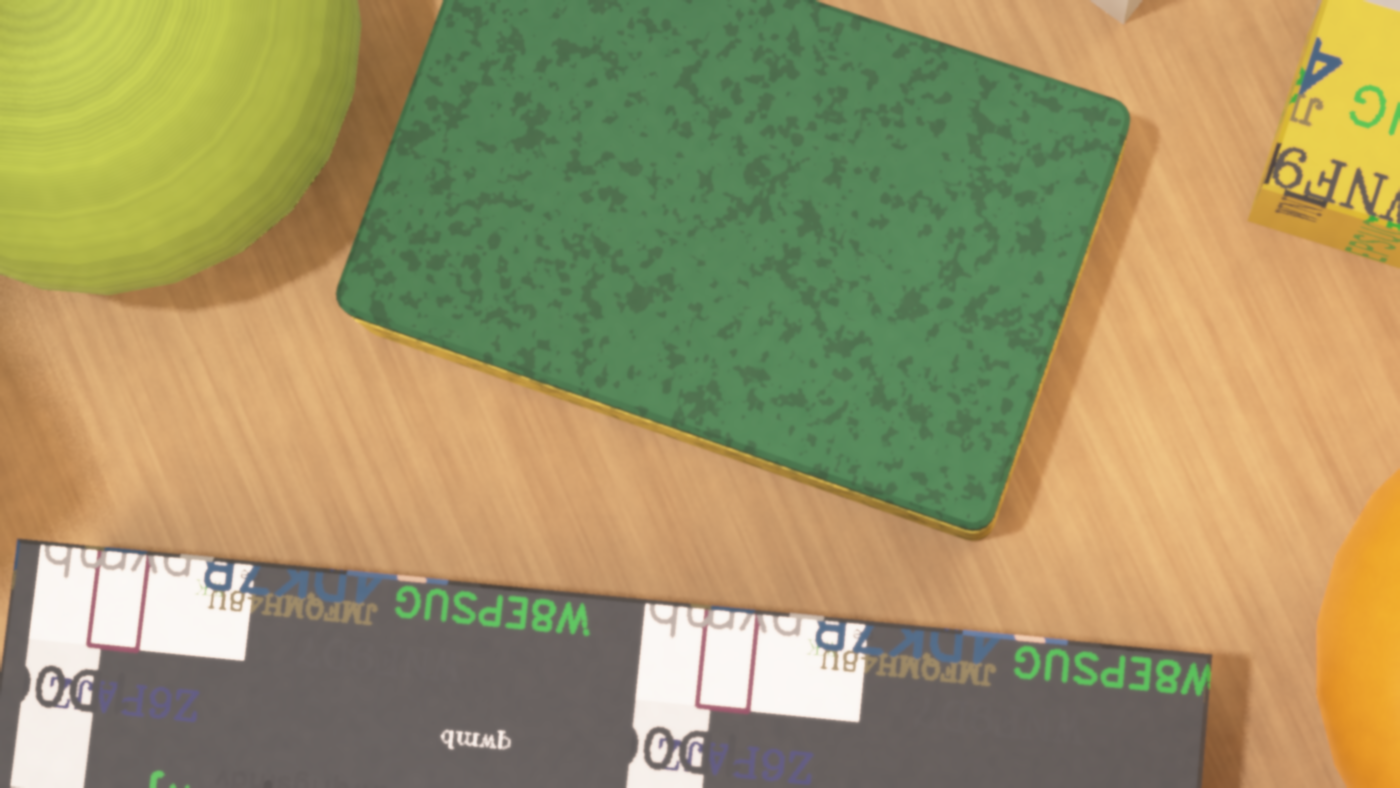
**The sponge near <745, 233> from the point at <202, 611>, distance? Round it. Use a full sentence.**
Measured point to point, the sponge near <745, 233> and the point at <202, 611> are 10 centimetres apart.

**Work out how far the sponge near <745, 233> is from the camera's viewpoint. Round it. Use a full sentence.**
The sponge near <745, 233> appears at a camera distance of 51 centimetres.

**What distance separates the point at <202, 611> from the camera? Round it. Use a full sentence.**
The camera's distance to the point at <202, 611> comes out to 50 centimetres.

